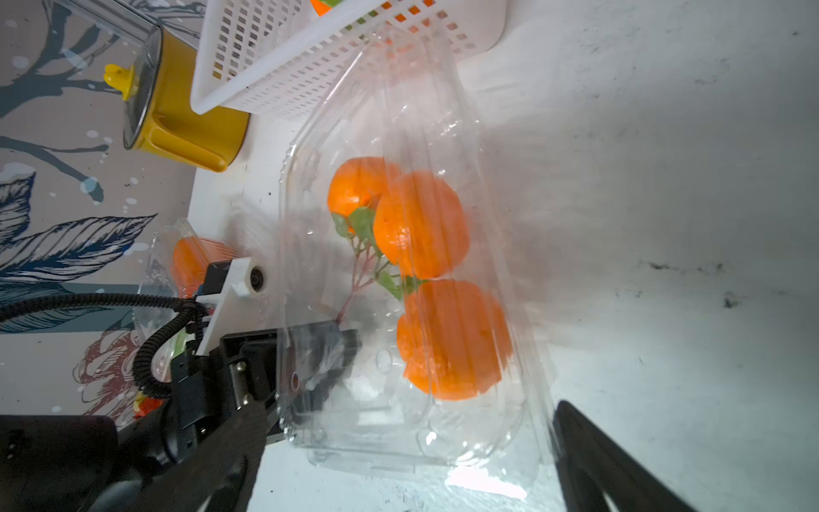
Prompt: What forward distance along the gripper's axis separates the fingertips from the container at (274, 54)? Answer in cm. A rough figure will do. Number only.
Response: 18

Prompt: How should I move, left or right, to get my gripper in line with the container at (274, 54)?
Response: left

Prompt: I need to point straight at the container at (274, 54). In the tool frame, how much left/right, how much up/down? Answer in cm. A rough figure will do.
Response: 10 to the left, 11 up

